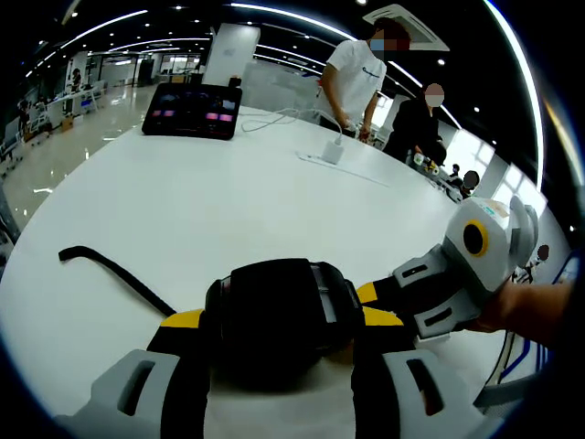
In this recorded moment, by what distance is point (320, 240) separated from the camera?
0.234 metres

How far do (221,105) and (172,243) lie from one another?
1.196 ft

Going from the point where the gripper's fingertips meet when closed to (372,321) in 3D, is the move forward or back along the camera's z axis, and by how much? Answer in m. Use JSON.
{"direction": "back", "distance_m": 0.031}

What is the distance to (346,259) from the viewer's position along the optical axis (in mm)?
223

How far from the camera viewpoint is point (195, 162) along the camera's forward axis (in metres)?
0.286

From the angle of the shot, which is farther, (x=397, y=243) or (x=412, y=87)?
(x=412, y=87)

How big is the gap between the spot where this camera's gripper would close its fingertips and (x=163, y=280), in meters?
0.109

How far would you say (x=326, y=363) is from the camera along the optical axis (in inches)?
4.79

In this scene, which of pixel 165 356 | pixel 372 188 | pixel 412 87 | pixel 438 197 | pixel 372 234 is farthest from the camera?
pixel 412 87

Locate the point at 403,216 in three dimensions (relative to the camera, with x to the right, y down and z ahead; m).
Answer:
(0.269, -0.015, 0.390)

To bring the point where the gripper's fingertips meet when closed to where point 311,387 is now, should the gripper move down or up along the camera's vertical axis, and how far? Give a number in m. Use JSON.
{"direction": "down", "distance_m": 0.064}

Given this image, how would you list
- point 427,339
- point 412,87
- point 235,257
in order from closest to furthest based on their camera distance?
point 427,339 → point 235,257 → point 412,87

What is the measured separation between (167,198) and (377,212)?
1.180 feet

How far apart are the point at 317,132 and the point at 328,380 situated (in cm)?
86.7

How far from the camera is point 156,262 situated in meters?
0.141

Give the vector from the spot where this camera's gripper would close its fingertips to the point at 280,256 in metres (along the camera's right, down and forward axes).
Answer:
(-0.011, -0.024, 0.081)

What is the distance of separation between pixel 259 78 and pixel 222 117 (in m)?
0.748

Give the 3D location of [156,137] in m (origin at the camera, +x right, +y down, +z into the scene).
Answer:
(-0.287, -0.186, 0.323)

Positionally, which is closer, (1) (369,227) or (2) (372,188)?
(1) (369,227)

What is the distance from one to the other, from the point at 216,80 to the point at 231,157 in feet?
12.157

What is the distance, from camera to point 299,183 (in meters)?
0.334

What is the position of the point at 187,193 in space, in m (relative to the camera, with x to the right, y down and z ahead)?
(-0.128, -0.037, 0.223)

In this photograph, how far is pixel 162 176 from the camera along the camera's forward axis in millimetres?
230

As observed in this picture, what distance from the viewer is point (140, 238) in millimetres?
150

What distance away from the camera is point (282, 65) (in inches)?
171.36

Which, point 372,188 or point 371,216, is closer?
point 371,216

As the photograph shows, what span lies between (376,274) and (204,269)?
0.195 metres
